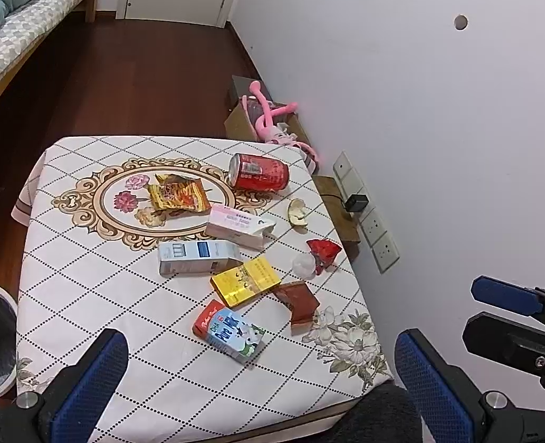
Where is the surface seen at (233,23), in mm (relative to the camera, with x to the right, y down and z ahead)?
(-293, -1597, 2250)

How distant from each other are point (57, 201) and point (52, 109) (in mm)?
1073

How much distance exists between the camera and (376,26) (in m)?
0.889

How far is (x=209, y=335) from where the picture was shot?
0.397 m

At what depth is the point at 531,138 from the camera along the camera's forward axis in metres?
0.502

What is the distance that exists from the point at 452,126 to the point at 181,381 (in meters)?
0.790

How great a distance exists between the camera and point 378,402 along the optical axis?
1.269 ft

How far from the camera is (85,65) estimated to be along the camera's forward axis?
1.461 metres

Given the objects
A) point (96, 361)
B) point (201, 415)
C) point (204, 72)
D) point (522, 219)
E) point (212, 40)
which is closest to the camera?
point (96, 361)

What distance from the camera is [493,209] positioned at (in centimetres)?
60.9

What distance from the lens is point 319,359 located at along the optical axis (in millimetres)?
455

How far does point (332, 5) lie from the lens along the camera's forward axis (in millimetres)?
1091

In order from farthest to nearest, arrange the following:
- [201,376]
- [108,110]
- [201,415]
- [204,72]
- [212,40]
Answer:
1. [212,40]
2. [204,72]
3. [108,110]
4. [201,376]
5. [201,415]

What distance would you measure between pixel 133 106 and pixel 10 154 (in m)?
0.616

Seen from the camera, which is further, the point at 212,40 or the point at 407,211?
the point at 212,40

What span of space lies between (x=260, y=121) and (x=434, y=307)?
3.123 ft

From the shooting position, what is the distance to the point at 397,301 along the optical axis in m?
0.872

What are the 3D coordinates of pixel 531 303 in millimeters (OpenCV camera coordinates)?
(179, 53, 165)

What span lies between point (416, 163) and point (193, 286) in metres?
0.669

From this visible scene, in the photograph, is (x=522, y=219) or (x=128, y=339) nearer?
(x=128, y=339)

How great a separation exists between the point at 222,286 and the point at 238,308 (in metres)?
0.040

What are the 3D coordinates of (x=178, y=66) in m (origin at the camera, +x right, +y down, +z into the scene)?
(-0.554, -0.933, 1.723)

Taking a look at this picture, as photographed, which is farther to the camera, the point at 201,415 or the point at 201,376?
the point at 201,376
